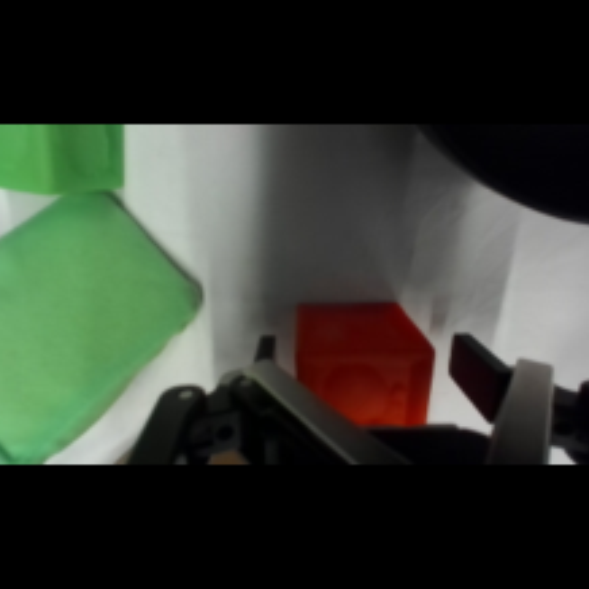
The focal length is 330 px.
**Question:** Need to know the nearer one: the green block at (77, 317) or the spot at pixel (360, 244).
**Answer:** green block at (77, 317)

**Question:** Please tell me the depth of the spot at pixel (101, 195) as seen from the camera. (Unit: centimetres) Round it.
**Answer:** 15

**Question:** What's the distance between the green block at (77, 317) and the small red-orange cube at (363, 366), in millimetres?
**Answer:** 120

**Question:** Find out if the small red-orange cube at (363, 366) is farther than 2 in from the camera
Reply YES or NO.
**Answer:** YES.

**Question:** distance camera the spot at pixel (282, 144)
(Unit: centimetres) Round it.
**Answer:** 15

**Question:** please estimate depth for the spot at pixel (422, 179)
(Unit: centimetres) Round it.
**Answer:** 16

